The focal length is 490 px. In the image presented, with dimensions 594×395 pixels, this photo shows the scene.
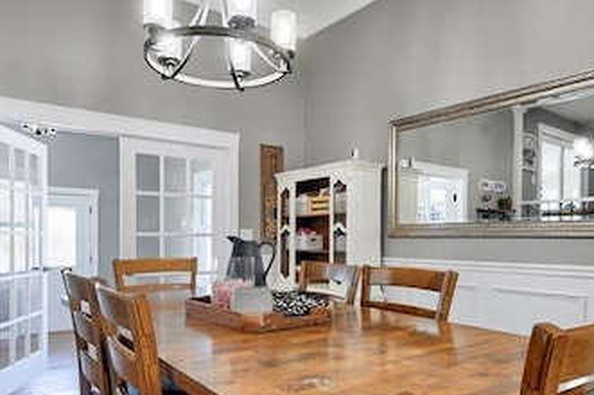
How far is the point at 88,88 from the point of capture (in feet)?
11.8

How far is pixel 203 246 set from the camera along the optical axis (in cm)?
414

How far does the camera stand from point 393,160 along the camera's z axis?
3791 millimetres

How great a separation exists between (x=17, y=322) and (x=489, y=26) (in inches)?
150

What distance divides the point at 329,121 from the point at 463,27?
1.40 m

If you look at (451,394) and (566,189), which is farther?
(566,189)

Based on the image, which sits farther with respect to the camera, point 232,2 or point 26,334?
point 26,334

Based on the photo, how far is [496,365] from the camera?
45.4 inches

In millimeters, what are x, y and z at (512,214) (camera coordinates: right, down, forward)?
(1297, 122, 3001)

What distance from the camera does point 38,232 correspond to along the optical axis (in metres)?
3.80

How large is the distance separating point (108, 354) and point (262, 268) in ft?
2.20

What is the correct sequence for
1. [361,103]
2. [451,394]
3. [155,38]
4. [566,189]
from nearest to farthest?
[451,394] → [155,38] → [566,189] → [361,103]

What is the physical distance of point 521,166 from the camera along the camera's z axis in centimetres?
298

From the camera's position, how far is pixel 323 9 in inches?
180

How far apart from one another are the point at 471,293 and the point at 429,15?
1.96 metres

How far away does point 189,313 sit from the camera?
182 cm

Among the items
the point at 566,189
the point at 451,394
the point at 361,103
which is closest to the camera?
the point at 451,394

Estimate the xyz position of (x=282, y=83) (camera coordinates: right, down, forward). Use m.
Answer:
(-0.14, -1.00, 4.63)

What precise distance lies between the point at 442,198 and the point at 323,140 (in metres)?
1.39

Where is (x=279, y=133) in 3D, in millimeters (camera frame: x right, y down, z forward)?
(-170, -547, 4581)

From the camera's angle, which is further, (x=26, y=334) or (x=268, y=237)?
(x=268, y=237)

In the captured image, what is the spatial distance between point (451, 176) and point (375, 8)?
5.17 ft

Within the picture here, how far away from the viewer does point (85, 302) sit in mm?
1378
